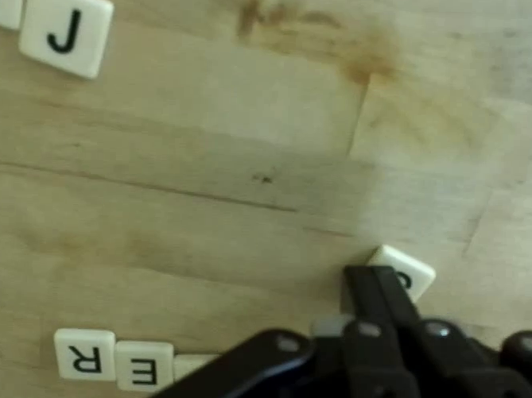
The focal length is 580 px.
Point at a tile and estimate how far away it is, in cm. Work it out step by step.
Position in the image: (63, 38)
Edge pixels: (26, 12), (106, 41)
Span in pixels = sqrt((106 - 26)^2 + (41 - 12)^2) = 85 px
Physical span: about 1.9 cm
Depth = focal length * physical span / span in pixels = 580 * 1.9 / 85 = 13.0 cm
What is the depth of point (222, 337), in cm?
18.8
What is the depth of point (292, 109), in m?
0.15
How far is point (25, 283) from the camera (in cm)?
17.8
